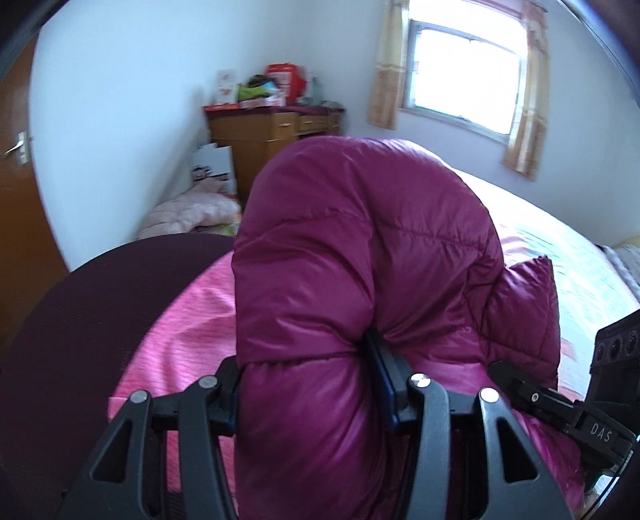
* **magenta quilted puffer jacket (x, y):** (360, 248)
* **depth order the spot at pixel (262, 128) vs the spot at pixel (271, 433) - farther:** spot at pixel (262, 128)
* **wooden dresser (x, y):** (260, 135)
